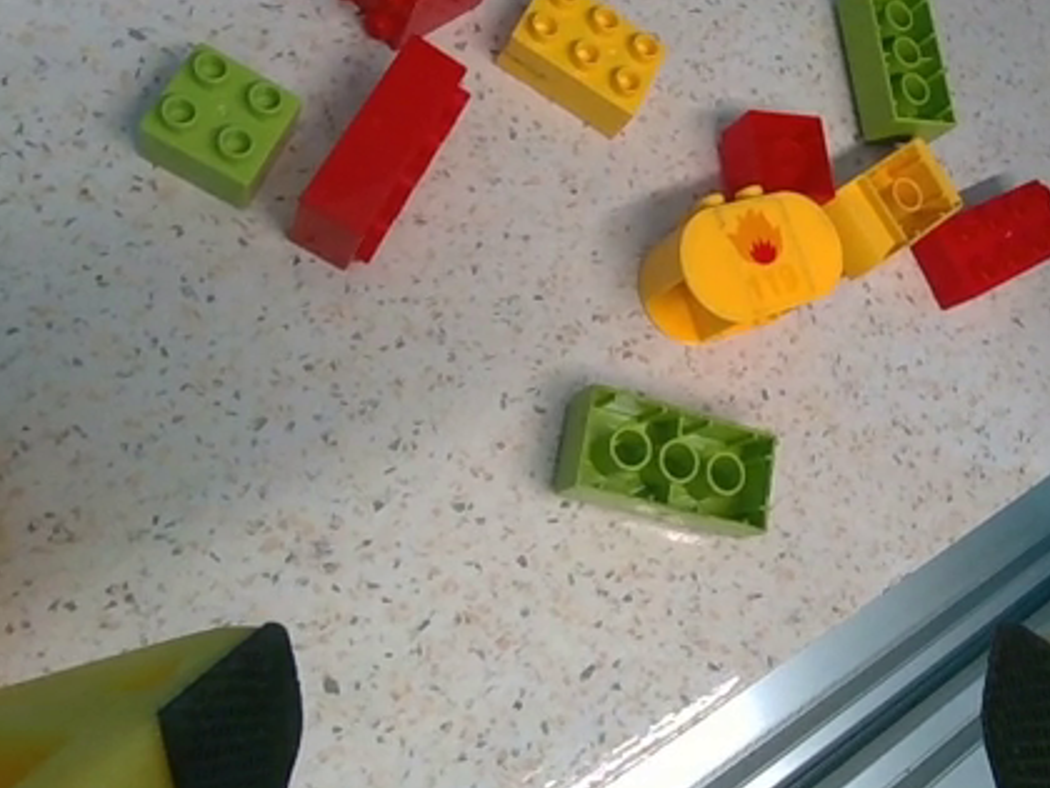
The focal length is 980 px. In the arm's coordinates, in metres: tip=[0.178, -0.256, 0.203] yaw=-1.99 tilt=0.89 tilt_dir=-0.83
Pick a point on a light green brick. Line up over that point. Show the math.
Light green brick: at (666, 461)
Where the gripper would land: (326, 655)
Error right in the image ≈ 0.095 m
Error up in the image ≈ 0.058 m
Image right, in the arm's axes = (cos(yaw), sin(yaw)) = (cos(-1.99), sin(-1.99)) = (-0.407, -0.913)
Image up, in the arm's axes = (-sin(yaw), cos(yaw)) = (0.913, -0.407)
Move = error right × image right + error up × image up = 0.095 × (-0.407, -0.913) + 0.058 × (0.913, -0.407) = (0.014, -0.110) m
Target = tip + move = (0.178, -0.256) + (0.014, -0.110) = (0.192, -0.366) m
Length of the move = √(0.014² + (-0.110)²) = 0.111 m
Lined up to begin with (within 0.02 m)? 0.111 ≥ 0.02, so no
